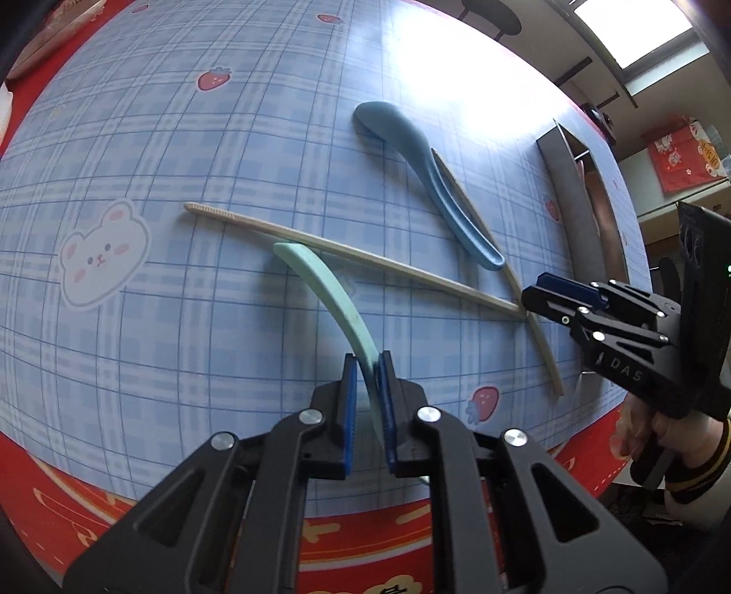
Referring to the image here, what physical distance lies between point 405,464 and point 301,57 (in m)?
0.26

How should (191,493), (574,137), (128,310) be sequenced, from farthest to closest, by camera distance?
(574,137) → (128,310) → (191,493)

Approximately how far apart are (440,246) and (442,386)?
8.5 centimetres

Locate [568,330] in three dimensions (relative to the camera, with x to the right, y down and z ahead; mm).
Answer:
(189, 34, 211)

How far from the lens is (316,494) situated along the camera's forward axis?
11.8 centimetres

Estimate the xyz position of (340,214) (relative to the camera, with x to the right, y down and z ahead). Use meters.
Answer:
(-0.014, -0.044, 0.150)

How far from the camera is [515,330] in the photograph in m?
0.18

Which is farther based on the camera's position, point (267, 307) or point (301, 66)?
point (301, 66)

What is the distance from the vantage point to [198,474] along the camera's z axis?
5.0cm

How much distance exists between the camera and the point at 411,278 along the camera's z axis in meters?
0.16

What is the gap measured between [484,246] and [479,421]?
114 mm

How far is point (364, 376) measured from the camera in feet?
0.37

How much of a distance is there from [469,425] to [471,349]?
0.161 ft

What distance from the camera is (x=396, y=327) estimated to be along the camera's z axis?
0.15 metres

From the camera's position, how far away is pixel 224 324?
11.9 centimetres

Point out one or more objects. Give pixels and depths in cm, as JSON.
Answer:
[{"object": "mint green spoon", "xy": [319, 283], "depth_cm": 11.4}]

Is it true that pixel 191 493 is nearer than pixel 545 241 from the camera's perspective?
Yes

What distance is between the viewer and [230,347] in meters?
0.12
